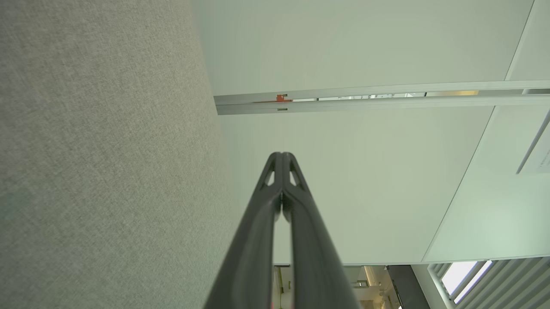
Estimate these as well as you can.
| spatial distance the pale wall panel seen at (365, 180) to point (278, 10) | 28.1 inches |
